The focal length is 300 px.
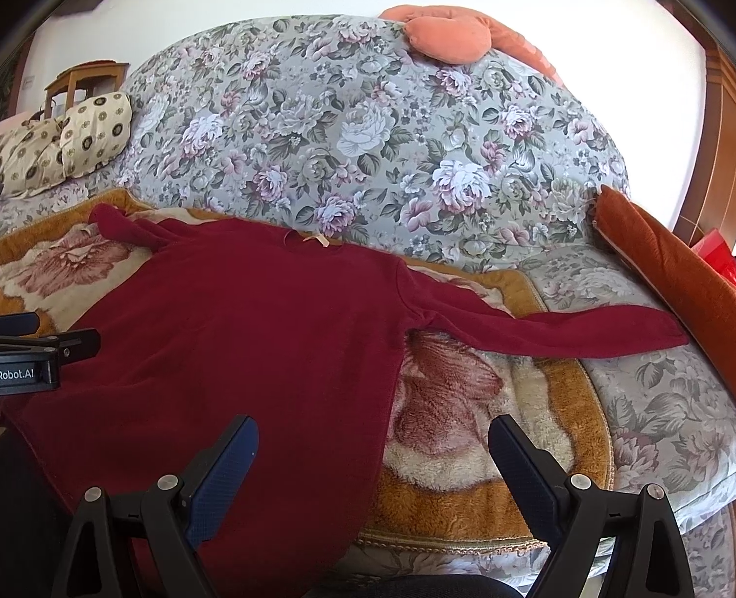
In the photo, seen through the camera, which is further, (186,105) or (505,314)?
(186,105)

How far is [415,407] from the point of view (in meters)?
0.242

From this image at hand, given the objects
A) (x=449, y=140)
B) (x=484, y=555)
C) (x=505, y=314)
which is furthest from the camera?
(x=449, y=140)

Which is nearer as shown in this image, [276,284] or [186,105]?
[276,284]

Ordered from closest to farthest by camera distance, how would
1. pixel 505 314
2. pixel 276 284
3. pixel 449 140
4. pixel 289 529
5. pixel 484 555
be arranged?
1. pixel 289 529
2. pixel 484 555
3. pixel 276 284
4. pixel 505 314
5. pixel 449 140

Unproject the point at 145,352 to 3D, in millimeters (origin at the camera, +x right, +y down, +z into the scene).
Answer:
(-192, 40, 205)

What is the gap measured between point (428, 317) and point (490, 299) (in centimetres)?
18.0

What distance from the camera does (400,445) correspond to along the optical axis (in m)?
0.211

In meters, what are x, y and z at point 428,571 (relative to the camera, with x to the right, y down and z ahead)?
(0.047, 0.205, 0.156)

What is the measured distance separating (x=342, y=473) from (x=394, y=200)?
0.508 metres

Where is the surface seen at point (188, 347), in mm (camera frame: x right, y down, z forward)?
(-152, 37, 221)

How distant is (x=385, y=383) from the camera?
0.245 metres

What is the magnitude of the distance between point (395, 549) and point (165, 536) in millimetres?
189

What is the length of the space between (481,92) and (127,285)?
720mm

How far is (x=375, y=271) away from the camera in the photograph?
1.408 ft

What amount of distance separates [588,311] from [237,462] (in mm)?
449

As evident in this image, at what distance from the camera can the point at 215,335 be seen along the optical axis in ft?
0.776

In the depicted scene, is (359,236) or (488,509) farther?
(359,236)

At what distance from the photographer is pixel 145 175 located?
57.4 centimetres

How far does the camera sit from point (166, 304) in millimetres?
251

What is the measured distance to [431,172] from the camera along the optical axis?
564 millimetres

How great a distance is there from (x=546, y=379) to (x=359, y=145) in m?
0.535

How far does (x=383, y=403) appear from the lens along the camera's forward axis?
0.226 metres
